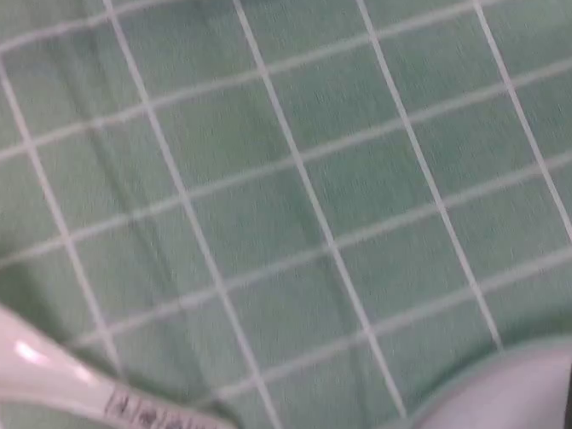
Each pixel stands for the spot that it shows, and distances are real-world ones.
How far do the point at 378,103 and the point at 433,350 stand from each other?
99mm

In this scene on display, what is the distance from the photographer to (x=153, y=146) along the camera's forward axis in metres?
0.289

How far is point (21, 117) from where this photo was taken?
0.286 metres

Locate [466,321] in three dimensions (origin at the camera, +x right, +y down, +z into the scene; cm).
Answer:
(7.1, 4.2, 29.9)

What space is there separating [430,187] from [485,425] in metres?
0.093

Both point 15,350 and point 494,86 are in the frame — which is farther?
point 494,86

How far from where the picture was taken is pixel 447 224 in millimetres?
301

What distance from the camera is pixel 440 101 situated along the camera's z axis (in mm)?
303

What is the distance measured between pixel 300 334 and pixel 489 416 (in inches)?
3.03

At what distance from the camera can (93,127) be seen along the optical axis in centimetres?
28.8

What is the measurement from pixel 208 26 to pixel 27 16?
0.211 ft

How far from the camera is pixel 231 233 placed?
29.0 centimetres

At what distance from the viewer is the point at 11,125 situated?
0.286 m

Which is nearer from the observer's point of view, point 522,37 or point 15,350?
point 15,350

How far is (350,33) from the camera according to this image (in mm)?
301

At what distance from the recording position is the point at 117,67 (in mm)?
290

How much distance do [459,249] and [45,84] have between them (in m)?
0.167

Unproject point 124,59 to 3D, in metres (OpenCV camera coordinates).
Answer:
(-0.059, -0.057, 0.290)

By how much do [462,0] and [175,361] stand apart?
181mm

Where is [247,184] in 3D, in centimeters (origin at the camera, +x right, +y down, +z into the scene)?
(-1.4, -1.1, 29.2)
